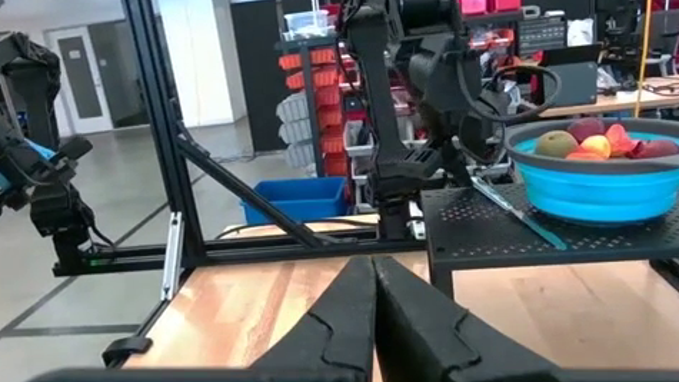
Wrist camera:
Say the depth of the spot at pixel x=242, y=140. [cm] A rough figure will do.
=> Approximately 497 centimeters.
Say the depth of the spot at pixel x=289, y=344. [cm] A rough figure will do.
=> Approximately 6 centimeters.
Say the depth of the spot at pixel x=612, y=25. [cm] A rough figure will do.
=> Approximately 447 centimeters.
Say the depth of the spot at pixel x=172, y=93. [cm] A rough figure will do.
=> Approximately 74 centimeters.
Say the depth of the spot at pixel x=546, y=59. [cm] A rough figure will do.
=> Approximately 222 centimeters.
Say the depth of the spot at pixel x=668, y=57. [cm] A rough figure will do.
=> Approximately 342 centimeters.
